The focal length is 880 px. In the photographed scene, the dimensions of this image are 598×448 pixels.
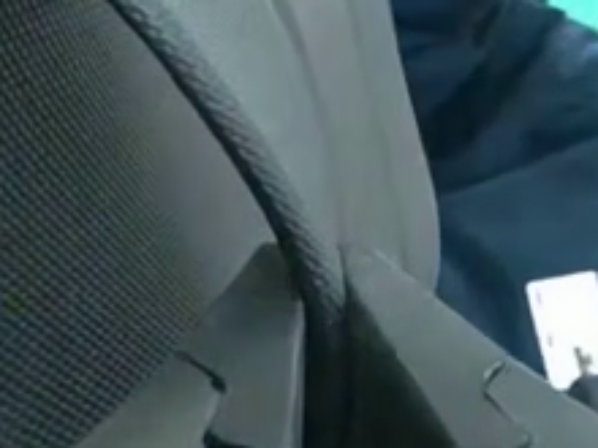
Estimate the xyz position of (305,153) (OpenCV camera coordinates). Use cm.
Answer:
(0.1, -0.9, 10.9)

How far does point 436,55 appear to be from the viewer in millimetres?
971

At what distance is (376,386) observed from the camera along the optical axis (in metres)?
0.08

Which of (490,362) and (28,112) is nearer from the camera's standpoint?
(490,362)

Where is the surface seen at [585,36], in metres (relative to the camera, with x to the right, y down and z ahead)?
(0.316, -0.209, 0.975)

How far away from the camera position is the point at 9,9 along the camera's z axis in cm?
11.2

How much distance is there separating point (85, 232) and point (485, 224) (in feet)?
2.82

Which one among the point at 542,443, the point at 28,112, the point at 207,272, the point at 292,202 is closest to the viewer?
the point at 542,443

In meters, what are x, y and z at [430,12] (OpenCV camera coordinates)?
(0.141, -0.229, 0.938)

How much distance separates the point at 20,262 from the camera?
12.0 centimetres

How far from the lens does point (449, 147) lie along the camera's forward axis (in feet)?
3.30

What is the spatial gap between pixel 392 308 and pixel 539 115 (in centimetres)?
91.9

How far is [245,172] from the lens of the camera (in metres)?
0.09

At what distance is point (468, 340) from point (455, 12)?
897mm

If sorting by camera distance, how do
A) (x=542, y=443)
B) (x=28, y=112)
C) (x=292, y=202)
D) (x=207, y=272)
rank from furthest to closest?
(x=207, y=272)
(x=28, y=112)
(x=292, y=202)
(x=542, y=443)

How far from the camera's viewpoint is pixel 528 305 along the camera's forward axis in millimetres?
906

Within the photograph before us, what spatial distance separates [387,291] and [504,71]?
0.93 metres

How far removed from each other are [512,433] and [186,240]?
3.12 inches

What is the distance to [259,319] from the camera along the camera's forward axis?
8.3 centimetres

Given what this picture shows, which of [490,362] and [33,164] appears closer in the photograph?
[490,362]

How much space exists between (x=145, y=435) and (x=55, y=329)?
65 millimetres

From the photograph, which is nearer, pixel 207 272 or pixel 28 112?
pixel 28 112

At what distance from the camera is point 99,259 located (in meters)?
0.13
